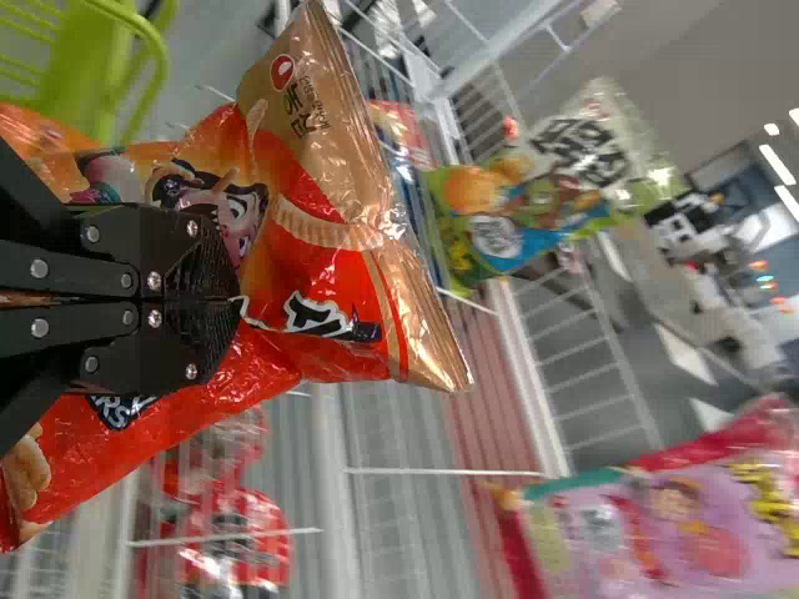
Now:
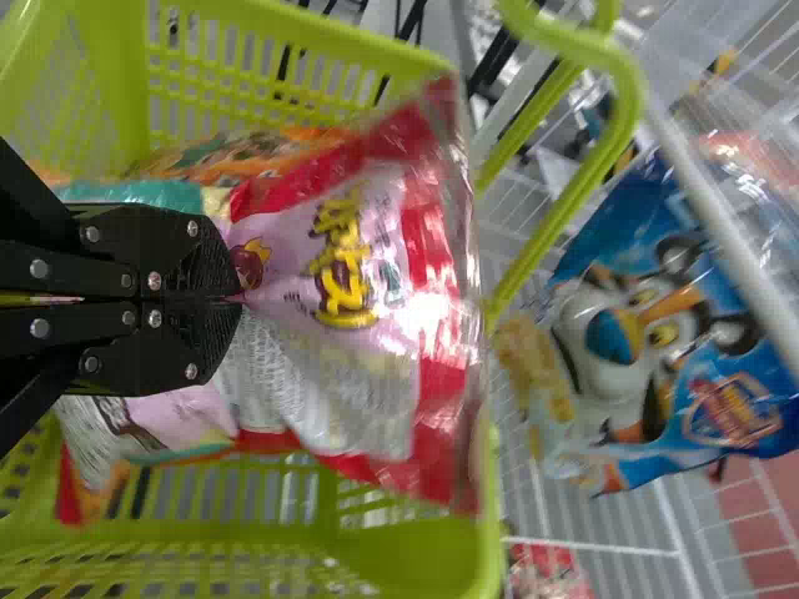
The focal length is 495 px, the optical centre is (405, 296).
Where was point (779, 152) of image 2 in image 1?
[422, 123]
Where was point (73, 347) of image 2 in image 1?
on the gripper
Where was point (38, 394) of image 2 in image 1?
on the gripper
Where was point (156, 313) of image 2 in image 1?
on the gripper
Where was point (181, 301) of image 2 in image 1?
on the gripper
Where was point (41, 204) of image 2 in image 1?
on the gripper
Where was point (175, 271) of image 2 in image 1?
on the gripper
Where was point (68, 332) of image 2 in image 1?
on the gripper
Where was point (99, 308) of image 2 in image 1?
on the gripper
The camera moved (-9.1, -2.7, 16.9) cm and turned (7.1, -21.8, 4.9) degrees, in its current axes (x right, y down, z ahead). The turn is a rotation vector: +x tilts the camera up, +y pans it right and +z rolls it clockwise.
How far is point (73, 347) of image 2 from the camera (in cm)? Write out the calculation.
Same point in image 1: it moves with the camera, so can't triangulate
Depth by eye ≈ 11.2 cm
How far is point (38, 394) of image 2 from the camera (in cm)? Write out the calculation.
Same point in image 1: it moves with the camera, so can't triangulate
Depth by eye ≈ 10.2 cm
